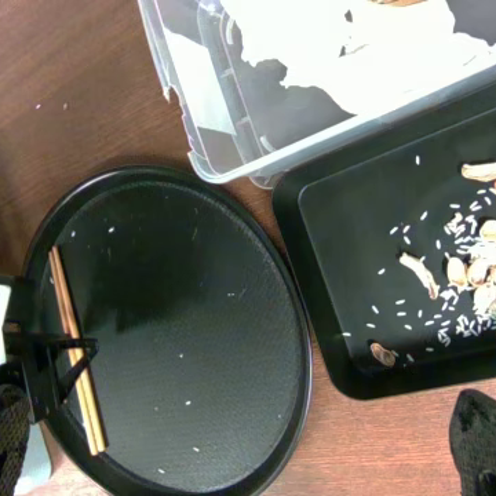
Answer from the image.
Going 0.2 metres along the direction the fingers point: short of the round tray located at (188, 305) still? Answer yes or no.
Answer: Yes
so is the round tray located at (188, 305) left of the tool tip or what
Answer yes or no.
Answer: Yes
